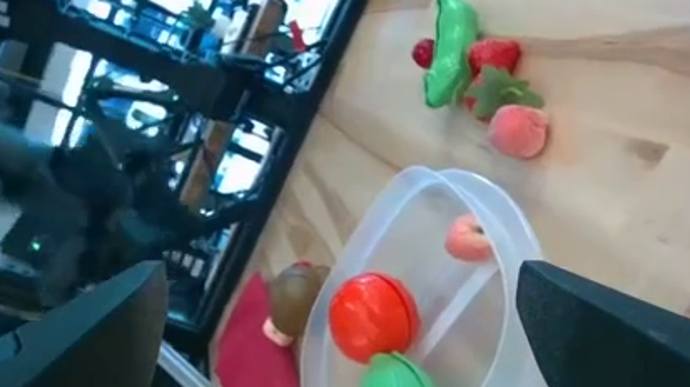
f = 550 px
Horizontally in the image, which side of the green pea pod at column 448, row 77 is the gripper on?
left

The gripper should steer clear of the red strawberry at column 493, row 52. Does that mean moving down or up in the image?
down

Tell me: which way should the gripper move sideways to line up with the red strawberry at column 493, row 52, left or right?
right

